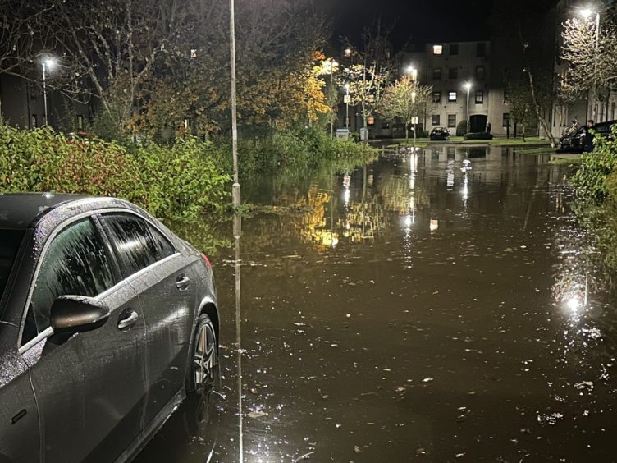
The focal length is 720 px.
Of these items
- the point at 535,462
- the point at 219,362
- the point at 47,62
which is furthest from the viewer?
the point at 47,62

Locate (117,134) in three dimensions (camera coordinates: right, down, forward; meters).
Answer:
(-5.97, -3.04, 22.39)

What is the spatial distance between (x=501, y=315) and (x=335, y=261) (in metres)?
3.47

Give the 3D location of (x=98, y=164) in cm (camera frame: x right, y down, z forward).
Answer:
(-397, -126, 1349)

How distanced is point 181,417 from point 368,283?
468cm

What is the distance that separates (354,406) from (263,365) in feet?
3.86

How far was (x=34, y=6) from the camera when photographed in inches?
1031

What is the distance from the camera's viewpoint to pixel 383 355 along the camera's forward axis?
21.5 feet

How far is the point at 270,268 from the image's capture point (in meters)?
10.5

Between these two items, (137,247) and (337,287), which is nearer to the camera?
(137,247)

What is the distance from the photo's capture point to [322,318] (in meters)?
7.82

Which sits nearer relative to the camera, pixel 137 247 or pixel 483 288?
pixel 137 247

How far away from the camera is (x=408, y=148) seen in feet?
181

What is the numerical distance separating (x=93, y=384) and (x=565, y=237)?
1103 cm

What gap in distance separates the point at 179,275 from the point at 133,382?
1.18 meters

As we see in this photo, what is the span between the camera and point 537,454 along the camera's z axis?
4.62 meters

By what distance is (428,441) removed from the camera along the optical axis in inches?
189

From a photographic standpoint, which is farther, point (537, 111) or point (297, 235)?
point (537, 111)

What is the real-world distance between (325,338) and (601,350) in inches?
100.0

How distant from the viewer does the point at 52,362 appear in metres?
3.23

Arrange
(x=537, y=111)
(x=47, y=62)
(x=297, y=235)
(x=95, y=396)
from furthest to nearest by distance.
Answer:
(x=537, y=111)
(x=47, y=62)
(x=297, y=235)
(x=95, y=396)

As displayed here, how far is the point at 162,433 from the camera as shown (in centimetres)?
484

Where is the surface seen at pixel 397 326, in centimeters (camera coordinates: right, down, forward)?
(92, 98, 749)
